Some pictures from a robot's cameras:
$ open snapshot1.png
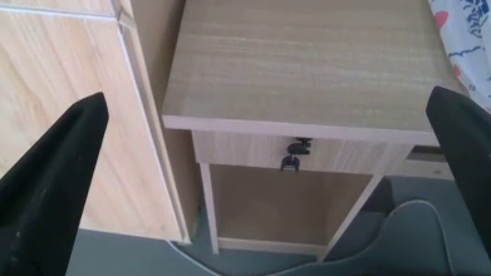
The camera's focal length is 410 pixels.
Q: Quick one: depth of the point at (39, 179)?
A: Roughly 3.7 inches.
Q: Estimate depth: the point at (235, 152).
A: Roughly 22.8 inches.
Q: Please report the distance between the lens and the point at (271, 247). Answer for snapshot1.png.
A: Roughly 42.4 inches.
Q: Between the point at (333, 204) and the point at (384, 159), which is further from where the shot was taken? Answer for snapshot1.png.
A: The point at (333, 204).
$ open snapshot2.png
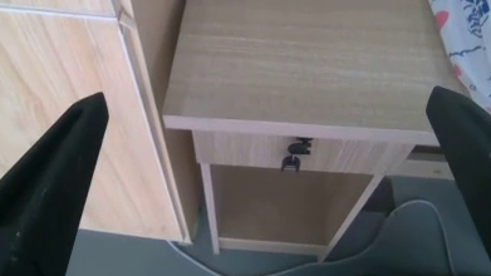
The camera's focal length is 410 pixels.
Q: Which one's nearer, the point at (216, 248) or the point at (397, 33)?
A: The point at (397, 33).
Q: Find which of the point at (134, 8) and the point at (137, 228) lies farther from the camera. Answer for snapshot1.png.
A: The point at (137, 228).
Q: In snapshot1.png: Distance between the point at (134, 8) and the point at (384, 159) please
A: Roughly 15.3 inches.
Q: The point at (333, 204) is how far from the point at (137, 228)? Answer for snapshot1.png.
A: Roughly 18.4 inches.
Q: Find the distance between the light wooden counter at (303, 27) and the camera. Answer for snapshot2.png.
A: Roughly 22.7 inches.
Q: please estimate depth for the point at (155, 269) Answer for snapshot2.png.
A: Roughly 43.3 inches.
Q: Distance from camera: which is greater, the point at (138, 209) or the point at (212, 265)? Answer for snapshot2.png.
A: The point at (212, 265).
